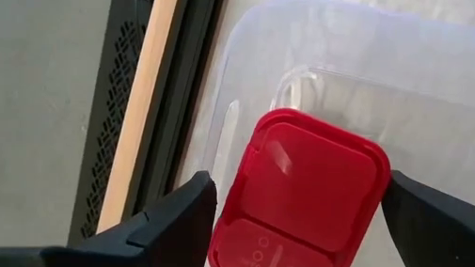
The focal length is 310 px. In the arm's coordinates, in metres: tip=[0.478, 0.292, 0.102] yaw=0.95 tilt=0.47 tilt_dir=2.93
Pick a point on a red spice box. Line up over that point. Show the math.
Red spice box: at (294, 209)
Spot straight below the gripper: (298, 188)
Gap right in the image ~ 0.001 m
Gap up in the image ~ -0.004 m
Image right, in the arm's axes = (cos(yaw), sin(yaw)) = (cos(0.95), sin(0.95)) = (0.582, 0.813)
Image up, in the arm's axes = (-sin(yaw), cos(yaw)) = (-0.813, 0.582)
Move = gap right * image right + gap up * image up = 0.001 * (0.582, 0.813) + (-0.004) * (-0.813, 0.582) = (0.004, -0.002) m
Target = tip + move = (0.478, 0.292) + (0.004, -0.002) = (0.482, 0.290) m
Length of the move = sqrt(0.004**2 + (-0.002)**2) = 0.004 m
Already lined up (within 0.02 m)? 0.004 < 0.02, so yes
